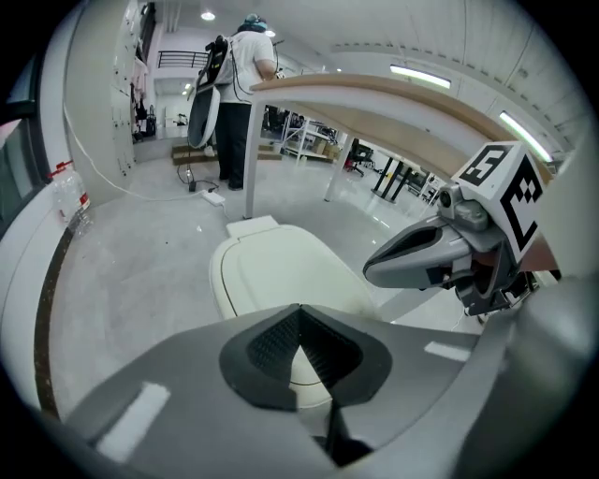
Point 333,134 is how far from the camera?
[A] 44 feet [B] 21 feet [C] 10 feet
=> C
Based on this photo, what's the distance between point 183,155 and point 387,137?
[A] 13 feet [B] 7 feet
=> B
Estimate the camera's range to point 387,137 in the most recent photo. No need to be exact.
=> 2 feet
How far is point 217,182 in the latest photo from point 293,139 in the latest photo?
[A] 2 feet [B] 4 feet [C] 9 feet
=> C
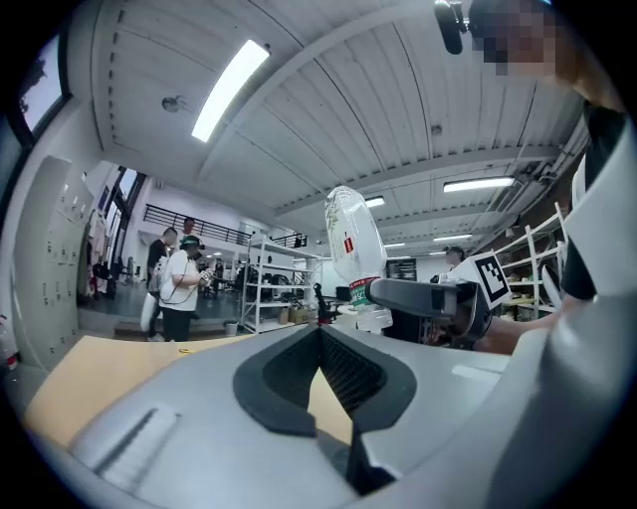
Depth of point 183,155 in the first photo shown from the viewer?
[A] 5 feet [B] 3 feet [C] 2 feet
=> A
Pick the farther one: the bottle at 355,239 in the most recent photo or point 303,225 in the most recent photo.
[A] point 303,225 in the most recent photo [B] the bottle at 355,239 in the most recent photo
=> A
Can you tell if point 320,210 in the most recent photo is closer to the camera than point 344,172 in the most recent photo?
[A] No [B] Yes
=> A
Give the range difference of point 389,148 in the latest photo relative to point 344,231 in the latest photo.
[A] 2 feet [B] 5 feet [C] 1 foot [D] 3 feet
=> B
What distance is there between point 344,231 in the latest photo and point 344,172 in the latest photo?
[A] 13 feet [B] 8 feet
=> B
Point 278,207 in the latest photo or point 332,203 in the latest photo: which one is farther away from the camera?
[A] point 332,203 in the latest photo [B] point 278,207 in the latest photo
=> B
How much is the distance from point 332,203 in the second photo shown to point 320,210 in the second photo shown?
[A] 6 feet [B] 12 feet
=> B
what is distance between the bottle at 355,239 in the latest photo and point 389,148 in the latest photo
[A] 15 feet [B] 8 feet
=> B
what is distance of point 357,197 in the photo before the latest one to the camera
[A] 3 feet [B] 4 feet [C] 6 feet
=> C
